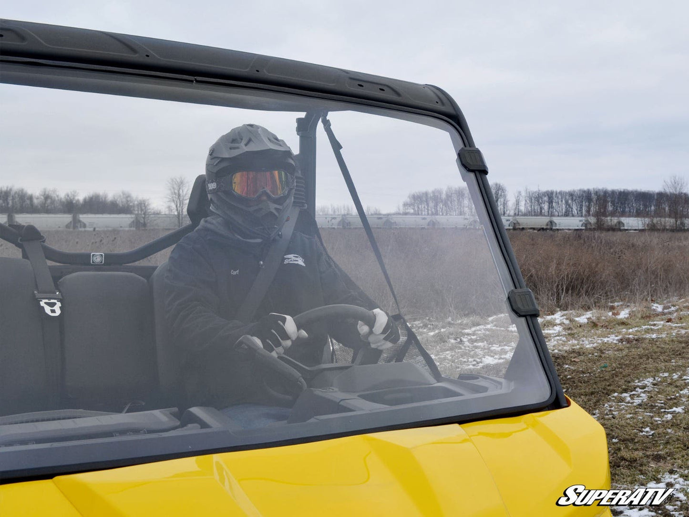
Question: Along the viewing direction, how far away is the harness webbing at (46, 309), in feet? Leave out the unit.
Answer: 8.8

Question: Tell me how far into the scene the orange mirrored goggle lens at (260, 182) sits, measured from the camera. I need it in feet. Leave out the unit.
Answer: 9.0

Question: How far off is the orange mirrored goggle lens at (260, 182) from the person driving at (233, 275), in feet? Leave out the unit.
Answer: 1.0

